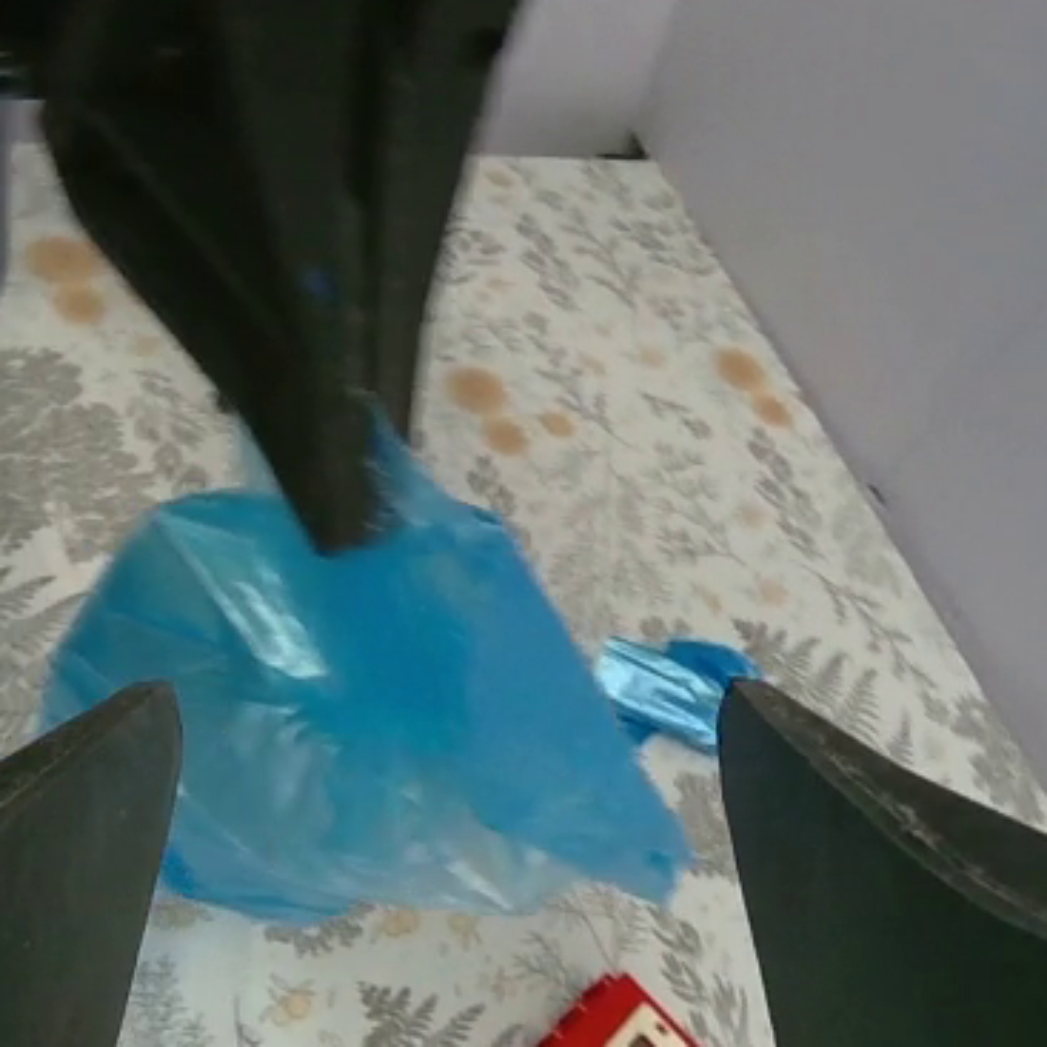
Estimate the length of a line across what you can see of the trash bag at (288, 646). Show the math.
True span: about 9.5 cm
Edges: (200, 494), (440, 909)
Span in pixels = sqrt((440 - 200)^2 + (909 - 494)^2) = 479 px
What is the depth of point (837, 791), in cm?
10.6
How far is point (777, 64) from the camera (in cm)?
78.2
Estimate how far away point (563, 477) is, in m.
0.677
